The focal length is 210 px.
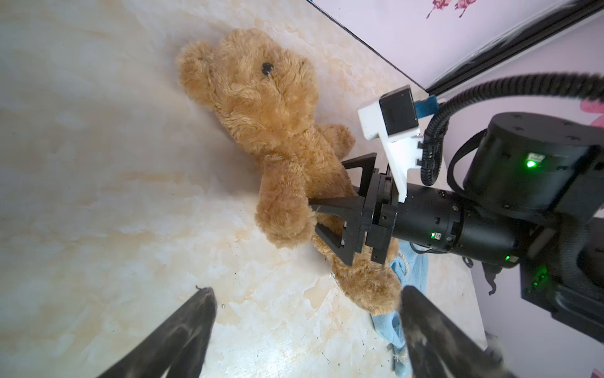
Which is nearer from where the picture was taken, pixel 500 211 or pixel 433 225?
pixel 500 211

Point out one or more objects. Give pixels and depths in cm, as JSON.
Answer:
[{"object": "golden-brown teddy bear", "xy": [271, 108], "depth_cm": 19.7}]

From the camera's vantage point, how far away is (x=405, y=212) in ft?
0.638

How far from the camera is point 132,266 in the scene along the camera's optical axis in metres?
0.173

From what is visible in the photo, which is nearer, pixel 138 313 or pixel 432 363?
pixel 432 363

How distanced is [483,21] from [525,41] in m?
0.143

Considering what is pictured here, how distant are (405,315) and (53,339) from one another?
0.727 ft

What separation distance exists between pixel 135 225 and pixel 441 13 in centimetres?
73.5

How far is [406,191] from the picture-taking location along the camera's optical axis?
202mm

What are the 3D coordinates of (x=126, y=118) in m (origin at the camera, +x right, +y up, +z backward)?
(-0.164, 0.052, -0.193)

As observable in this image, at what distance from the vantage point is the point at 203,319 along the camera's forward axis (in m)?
0.084

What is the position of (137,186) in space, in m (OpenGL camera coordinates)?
(-0.149, -0.006, -0.187)

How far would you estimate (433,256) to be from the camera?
481mm

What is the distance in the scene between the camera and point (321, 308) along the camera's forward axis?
272 millimetres

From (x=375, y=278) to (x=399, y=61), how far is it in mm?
634

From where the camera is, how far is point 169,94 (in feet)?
0.724

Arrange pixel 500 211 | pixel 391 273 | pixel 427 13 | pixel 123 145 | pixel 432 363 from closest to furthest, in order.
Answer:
pixel 432 363 < pixel 500 211 < pixel 123 145 < pixel 391 273 < pixel 427 13

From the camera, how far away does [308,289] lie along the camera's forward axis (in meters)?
0.266
